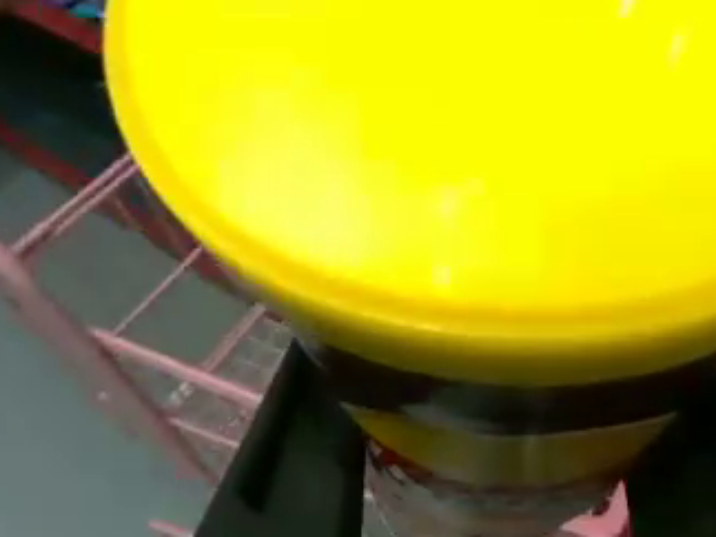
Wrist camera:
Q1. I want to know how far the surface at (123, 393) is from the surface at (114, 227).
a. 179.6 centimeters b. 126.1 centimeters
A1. b.

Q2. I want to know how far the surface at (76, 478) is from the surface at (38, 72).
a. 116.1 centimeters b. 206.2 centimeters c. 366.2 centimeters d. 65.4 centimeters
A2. a.

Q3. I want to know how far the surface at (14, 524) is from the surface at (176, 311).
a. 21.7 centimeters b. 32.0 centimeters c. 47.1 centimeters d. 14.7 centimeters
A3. c.

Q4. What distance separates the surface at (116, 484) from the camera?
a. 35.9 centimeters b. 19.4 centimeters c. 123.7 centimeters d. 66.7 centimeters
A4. c.

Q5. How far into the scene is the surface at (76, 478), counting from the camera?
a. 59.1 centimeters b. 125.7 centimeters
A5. b.

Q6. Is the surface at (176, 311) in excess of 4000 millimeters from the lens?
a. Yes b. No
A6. b.

